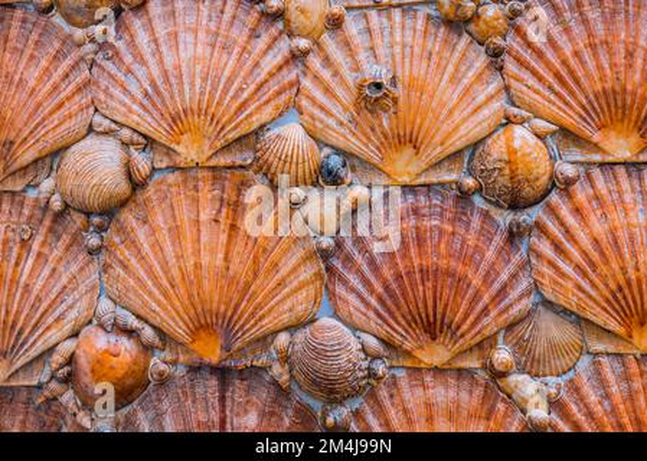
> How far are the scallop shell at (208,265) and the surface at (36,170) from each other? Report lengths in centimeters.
11.5 cm.
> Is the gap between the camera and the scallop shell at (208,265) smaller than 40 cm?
No.
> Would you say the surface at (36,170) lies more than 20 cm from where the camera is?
Yes.
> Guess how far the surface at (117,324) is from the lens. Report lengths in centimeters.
57.1 cm.
